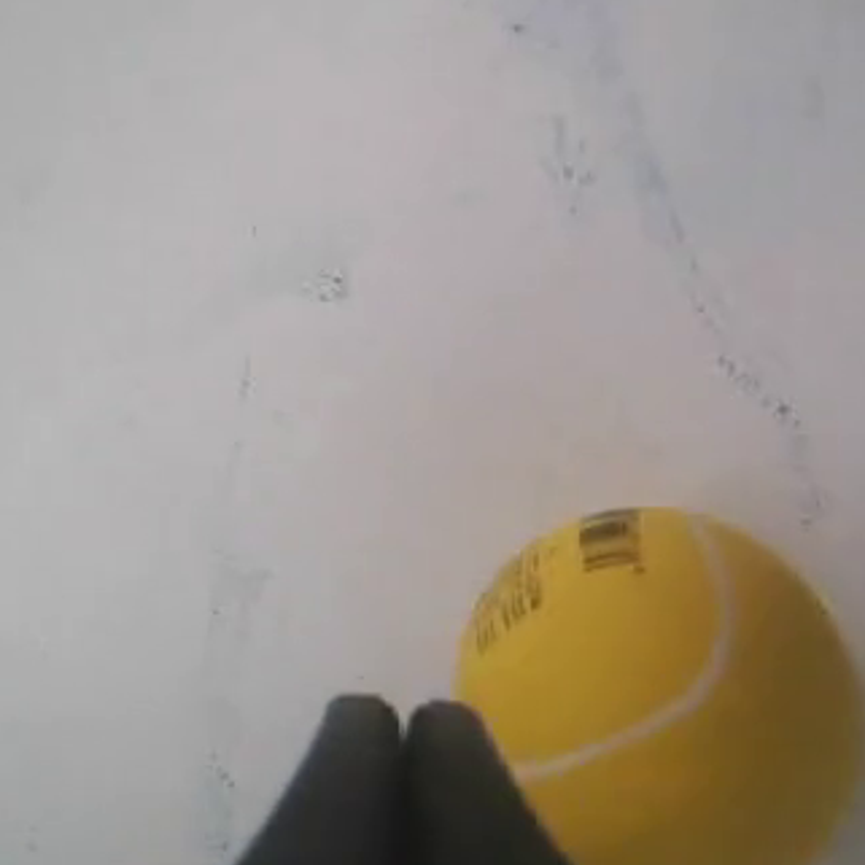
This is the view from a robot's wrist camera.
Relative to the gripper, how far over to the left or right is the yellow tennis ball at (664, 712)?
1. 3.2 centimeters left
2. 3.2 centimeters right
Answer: 2
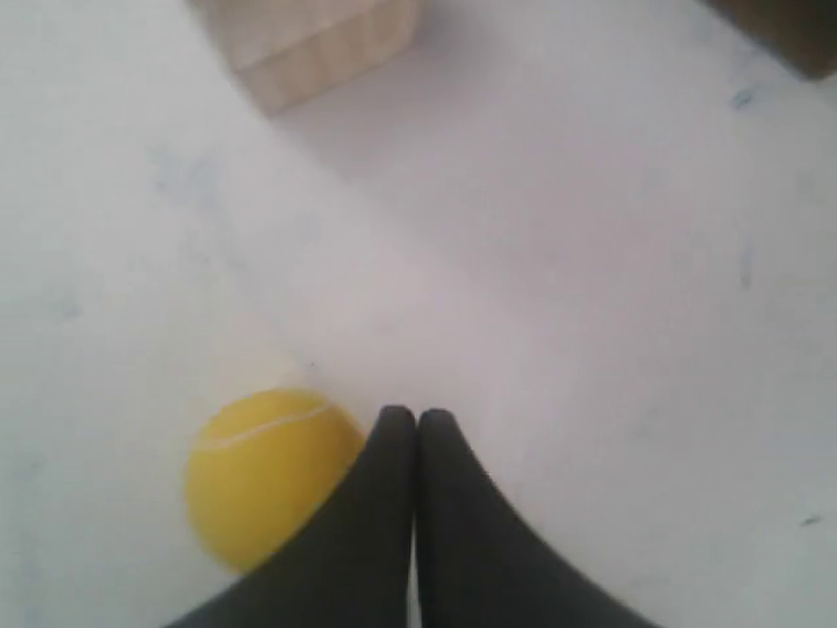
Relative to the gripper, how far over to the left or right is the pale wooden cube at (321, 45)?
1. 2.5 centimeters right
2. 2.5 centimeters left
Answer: 2
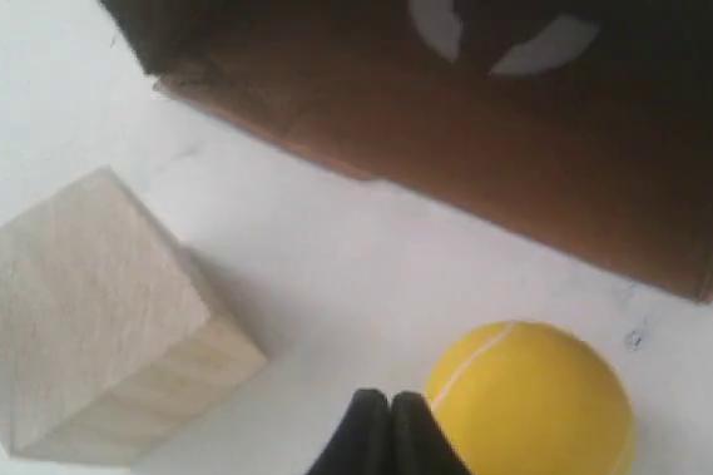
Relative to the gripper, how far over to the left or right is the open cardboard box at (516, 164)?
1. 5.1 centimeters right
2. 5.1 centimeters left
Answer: 1
